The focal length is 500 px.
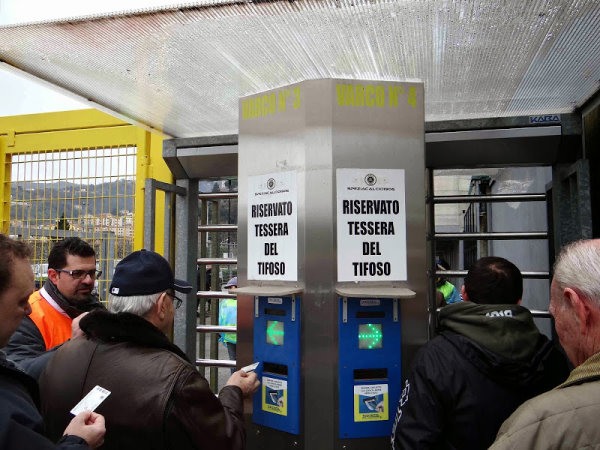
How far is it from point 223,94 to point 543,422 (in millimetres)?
3108

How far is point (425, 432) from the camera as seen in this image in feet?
6.82

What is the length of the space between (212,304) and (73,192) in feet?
6.03

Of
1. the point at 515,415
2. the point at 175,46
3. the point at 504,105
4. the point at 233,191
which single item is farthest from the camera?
the point at 233,191

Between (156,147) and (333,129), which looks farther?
(156,147)

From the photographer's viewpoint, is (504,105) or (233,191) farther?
(233,191)

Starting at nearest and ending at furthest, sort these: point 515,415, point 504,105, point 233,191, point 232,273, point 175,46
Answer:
point 515,415 → point 175,46 → point 504,105 → point 233,191 → point 232,273

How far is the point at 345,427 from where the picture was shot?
3.00 m

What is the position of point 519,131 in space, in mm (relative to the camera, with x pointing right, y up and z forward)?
(1632, 695, 3729)

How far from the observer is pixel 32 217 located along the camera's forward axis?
212 inches

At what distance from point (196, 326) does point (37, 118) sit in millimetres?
2847

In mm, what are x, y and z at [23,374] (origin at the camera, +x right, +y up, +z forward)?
(-838, -453, 1520)

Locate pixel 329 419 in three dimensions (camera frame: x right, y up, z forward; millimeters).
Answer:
(177, -1166, 3006)

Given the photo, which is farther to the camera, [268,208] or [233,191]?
[233,191]

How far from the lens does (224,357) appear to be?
10016 millimetres

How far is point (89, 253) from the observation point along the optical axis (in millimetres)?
3396

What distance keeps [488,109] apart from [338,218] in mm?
1690

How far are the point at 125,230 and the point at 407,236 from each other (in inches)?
120

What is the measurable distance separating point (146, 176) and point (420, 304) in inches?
118

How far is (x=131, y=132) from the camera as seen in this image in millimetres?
4969

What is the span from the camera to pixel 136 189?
4.89m

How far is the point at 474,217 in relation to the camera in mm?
9617

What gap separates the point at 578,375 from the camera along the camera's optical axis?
1221mm
